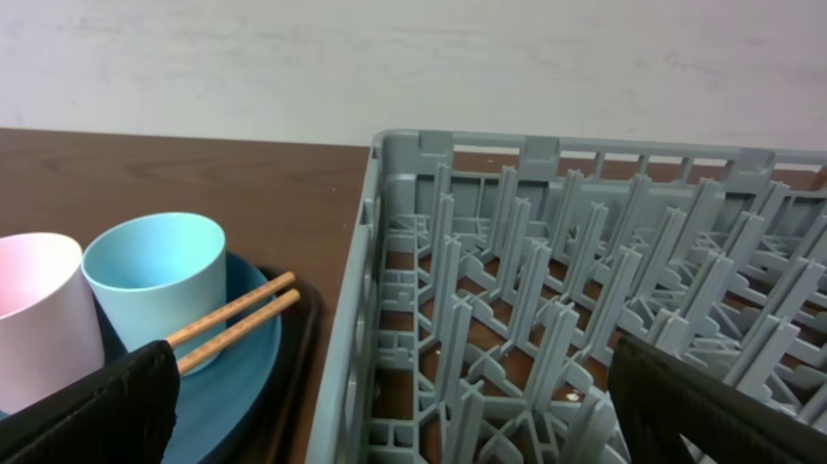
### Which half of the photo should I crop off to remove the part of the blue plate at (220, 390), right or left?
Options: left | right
left

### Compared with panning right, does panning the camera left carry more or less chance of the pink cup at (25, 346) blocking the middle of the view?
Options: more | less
more

